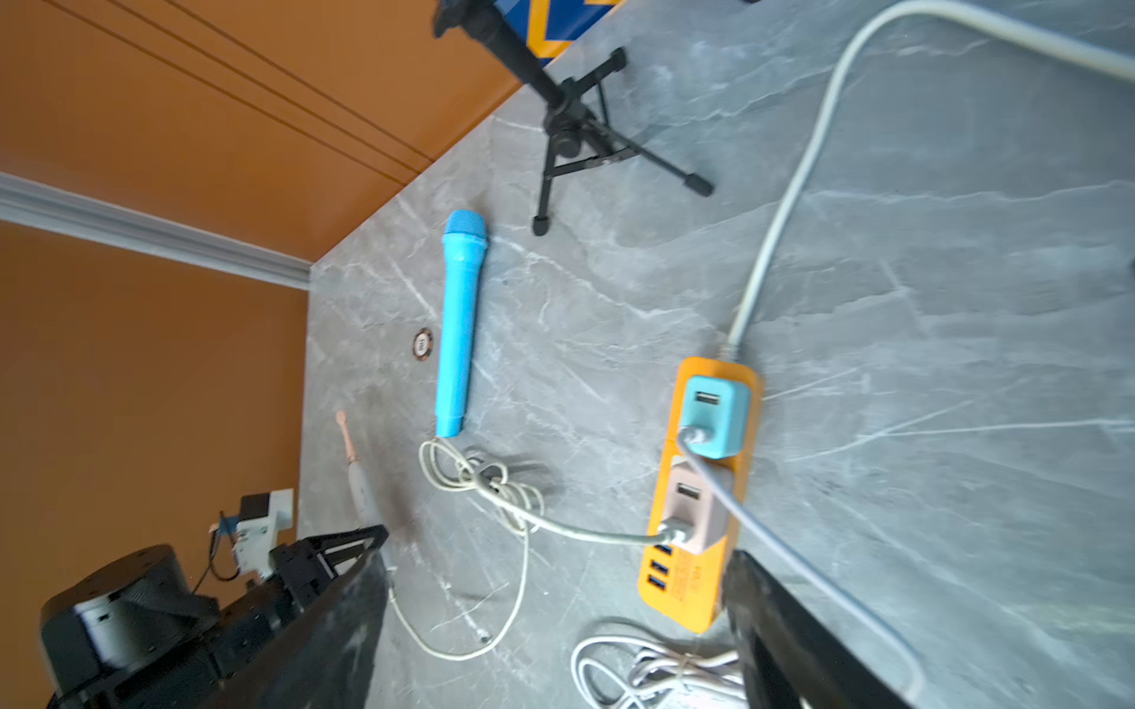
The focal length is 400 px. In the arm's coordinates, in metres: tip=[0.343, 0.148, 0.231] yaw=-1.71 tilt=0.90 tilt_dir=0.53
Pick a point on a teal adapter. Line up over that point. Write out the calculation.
Teal adapter: pixel (715, 402)
Going straight down, the gripper lands at: (730, 499)
Gap right in the image ≈ -0.004 m
Gap up in the image ≈ 0.047 m
Image right, in the arm's axes = (cos(yaw), sin(yaw)) = (cos(-1.71), sin(-1.71)) = (-0.139, -0.990)
Image up, in the arm's axes = (-sin(yaw), cos(yaw)) = (0.990, -0.139)
Move = gap right × image right + gap up × image up = -0.004 × (-0.139, -0.990) + 0.047 × (0.990, -0.139) = (0.047, -0.003) m
Goal = tip + move = (0.343, 0.148) + (0.047, -0.003) = (0.390, 0.145) m
Distance to move = √(0.047² + (-0.003)²) = 0.047 m
Lined up before moving (within 0.02 m)? 0.047 ≥ 0.02, so no
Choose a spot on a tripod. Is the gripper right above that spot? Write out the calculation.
Tripod: pixel (573, 126)
Going straight down, the gripper lands at: (730, 499)
Gap right in the image ≈ -0.089 m
Gap up in the image ≈ 0.239 m
Image right, in the arm's axes = (cos(yaw), sin(yaw)) = (cos(-1.71), sin(-1.71)) = (-0.139, -0.990)
Image up, in the arm's axes = (-sin(yaw), cos(yaw)) = (0.990, -0.139)
Move = gap right × image right + gap up × image up = -0.089 × (-0.139, -0.990) + 0.239 × (0.990, -0.139) = (0.249, 0.055) m
Goal = tip + move = (0.343, 0.148) + (0.249, 0.055) = (0.592, 0.203) m
Distance to move = √(0.249² + 0.055²) = 0.255 m
Lined up (within 0.02 m)? 0.255 ≥ 0.02, so no
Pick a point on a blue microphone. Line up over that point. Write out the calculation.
Blue microphone: pixel (463, 240)
Going straight down, the gripper lands at: (730, 499)
Gap right in the image ≈ -0.263 m
Gap up in the image ≈ 0.220 m
Image right, in the arm's axes = (cos(yaw), sin(yaw)) = (cos(-1.71), sin(-1.71)) = (-0.139, -0.990)
Image up, in the arm's axes = (-sin(yaw), cos(yaw)) = (0.990, -0.139)
Move = gap right × image right + gap up × image up = -0.263 × (-0.139, -0.990) + 0.220 × (0.990, -0.139) = (0.254, 0.230) m
Goal = tip + move = (0.343, 0.148) + (0.254, 0.230) = (0.597, 0.378) m
Distance to move = √(0.254² + 0.230²) = 0.343 m
Lined up before moving (within 0.02 m)? 0.343 ≥ 0.02, so no
